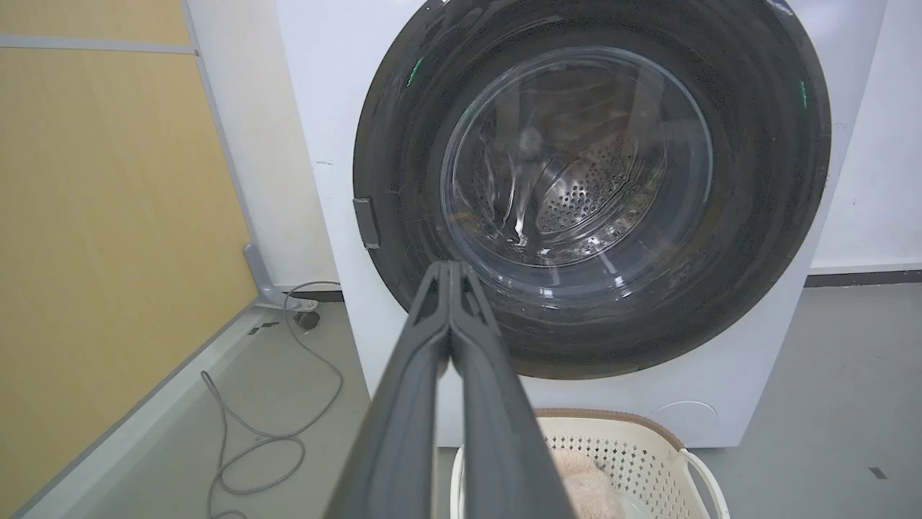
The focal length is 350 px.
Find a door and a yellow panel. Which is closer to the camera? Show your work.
Door: pixel (755, 217), depth ~ 36.4 cm
Yellow panel: pixel (108, 252), depth ~ 67.4 cm
Depths: 36.4 < 67.4
Closer: door
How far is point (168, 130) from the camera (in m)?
0.80
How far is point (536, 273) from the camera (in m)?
0.49
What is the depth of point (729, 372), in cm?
49.1
